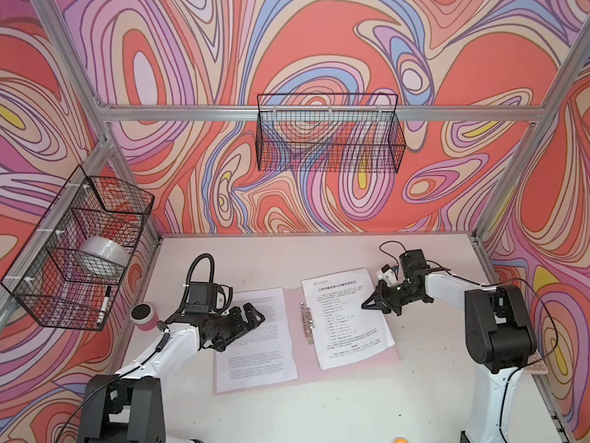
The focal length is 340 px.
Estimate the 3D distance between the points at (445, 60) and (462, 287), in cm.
59.7
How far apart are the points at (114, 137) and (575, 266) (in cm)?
127.1
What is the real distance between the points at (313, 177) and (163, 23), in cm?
55.4
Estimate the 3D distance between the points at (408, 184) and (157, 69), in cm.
80.8
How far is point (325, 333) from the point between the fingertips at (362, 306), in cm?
13.7
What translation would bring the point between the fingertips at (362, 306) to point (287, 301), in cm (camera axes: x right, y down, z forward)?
-22.3, -1.1, 3.2
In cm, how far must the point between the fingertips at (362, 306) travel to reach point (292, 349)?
24.4
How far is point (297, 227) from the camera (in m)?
1.26
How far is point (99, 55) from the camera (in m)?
0.82
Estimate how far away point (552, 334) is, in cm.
90.6
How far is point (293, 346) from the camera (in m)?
0.94
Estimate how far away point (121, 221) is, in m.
0.79
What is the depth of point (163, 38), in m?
0.81
